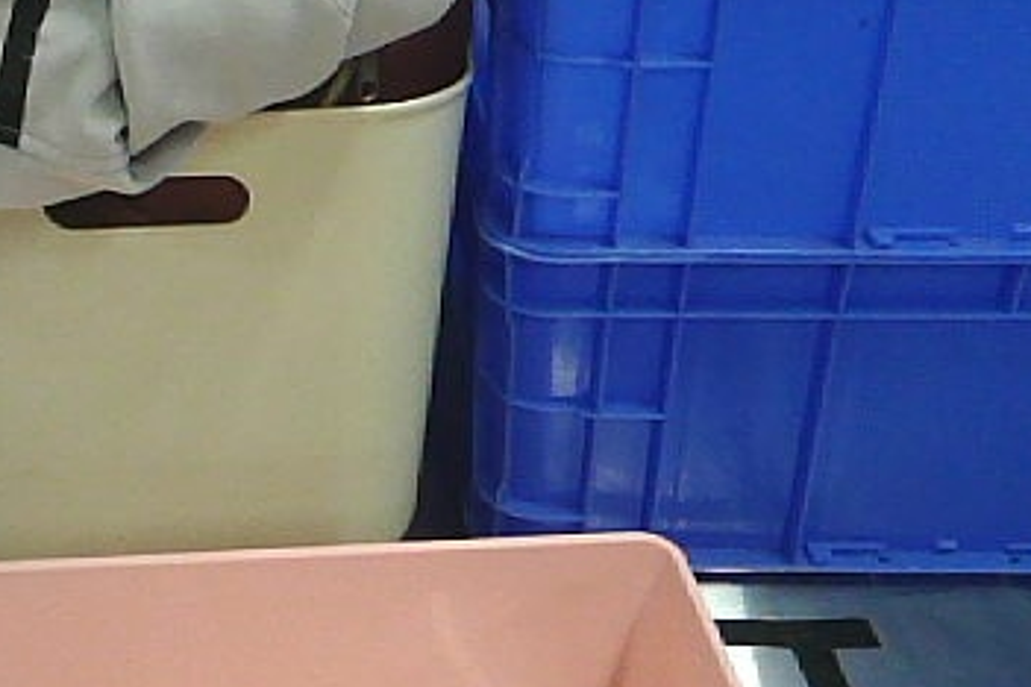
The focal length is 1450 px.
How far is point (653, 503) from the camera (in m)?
0.639
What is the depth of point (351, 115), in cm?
54.1
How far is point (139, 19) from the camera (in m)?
0.419
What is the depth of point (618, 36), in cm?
54.0
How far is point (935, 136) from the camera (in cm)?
56.4
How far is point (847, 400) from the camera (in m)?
0.616
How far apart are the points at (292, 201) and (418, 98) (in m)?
0.066
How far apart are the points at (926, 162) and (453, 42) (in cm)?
19.2
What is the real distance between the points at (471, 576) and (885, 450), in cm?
22.5
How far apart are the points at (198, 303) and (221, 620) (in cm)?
12.4
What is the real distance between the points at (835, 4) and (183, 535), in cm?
34.0
